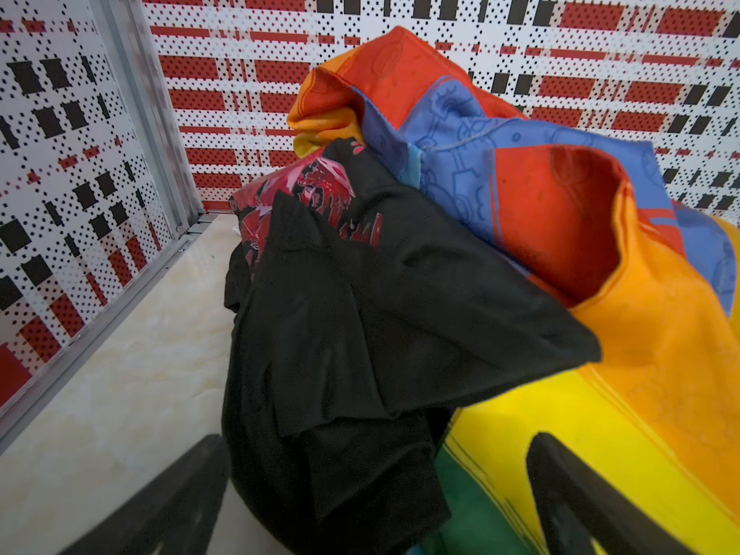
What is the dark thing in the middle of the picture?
A crumpled black garment
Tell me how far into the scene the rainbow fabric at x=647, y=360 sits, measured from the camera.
111 mm
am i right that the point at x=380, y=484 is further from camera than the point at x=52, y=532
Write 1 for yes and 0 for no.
0
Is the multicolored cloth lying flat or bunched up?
It is bunched up and draped in loose folds.
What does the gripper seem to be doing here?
It seems to be reaching toward a pile of cloth items, perhaps to pick one up.
